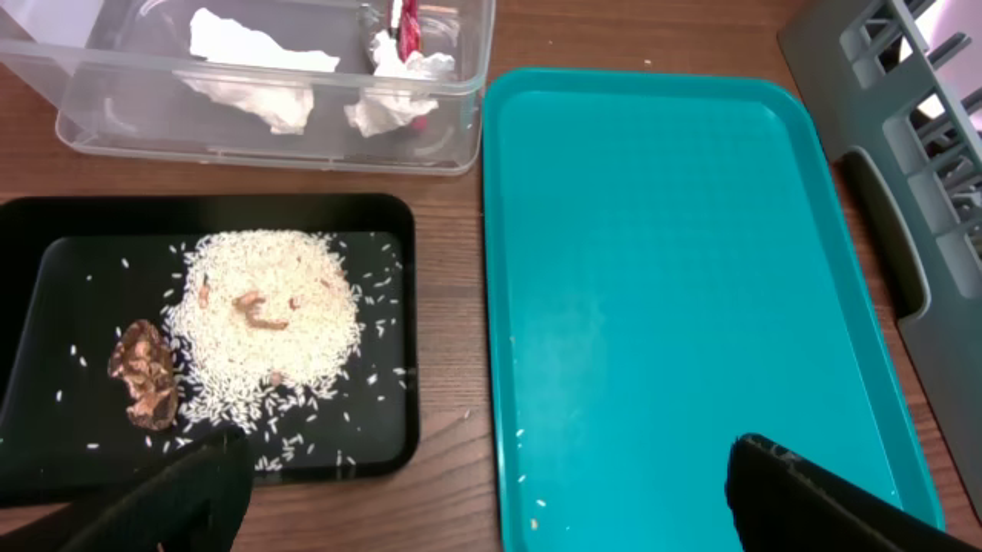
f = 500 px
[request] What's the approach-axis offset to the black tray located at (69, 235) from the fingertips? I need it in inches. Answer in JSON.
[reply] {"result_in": 9.9}
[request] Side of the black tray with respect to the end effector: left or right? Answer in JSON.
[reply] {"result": "left"}
